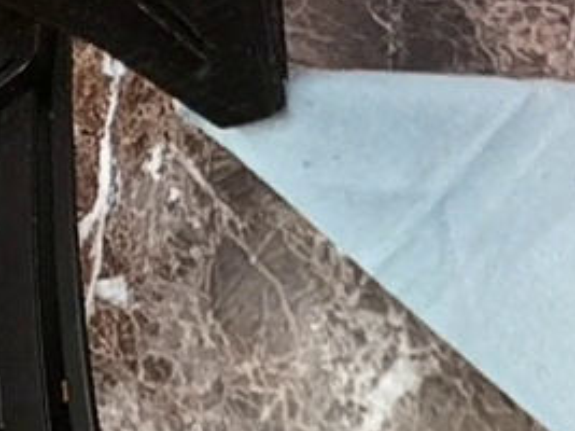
In this image, is the surface at (113, 257) over 40 centimetres away from the camera?
No

Work out how far the surface at (453, 408) is from the camera's viewpoint.
~14.9 centimetres

I need to know which of the surface at (354, 188) and the surface at (87, 294) is farther from the camera.
The surface at (87, 294)

If you measured straight from the surface at (453, 408) to the surface at (550, 78) with a ruler, what would you get?
~8.3 centimetres

How far is it from the surface at (87, 294) over to the surface at (554, 369)?
~13.8 centimetres

How far does the camera sit from the surface at (141, 33)?
~13.5 centimetres

what is distance of the surface at (554, 369) to the camera
~14.1 centimetres

